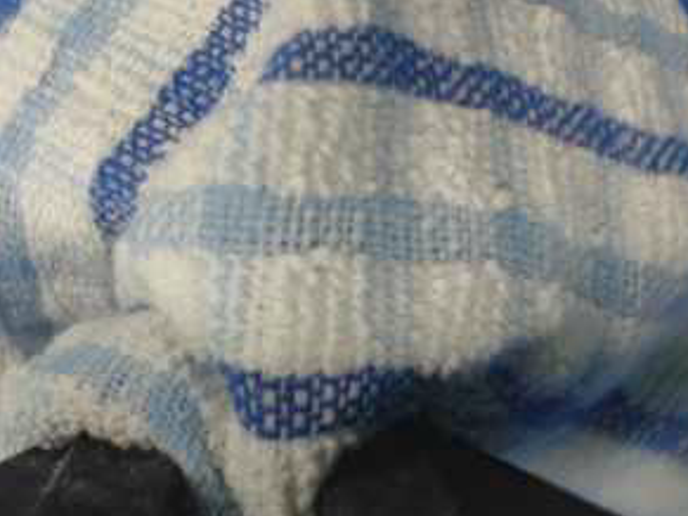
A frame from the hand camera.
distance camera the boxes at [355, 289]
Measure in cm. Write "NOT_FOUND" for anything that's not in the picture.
NOT_FOUND

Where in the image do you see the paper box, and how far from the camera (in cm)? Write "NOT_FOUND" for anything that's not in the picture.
NOT_FOUND

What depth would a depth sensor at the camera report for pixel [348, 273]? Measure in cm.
11.7 centimetres

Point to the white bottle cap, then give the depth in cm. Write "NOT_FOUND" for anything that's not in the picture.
NOT_FOUND

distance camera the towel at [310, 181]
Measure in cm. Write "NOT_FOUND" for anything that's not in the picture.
11.9 centimetres

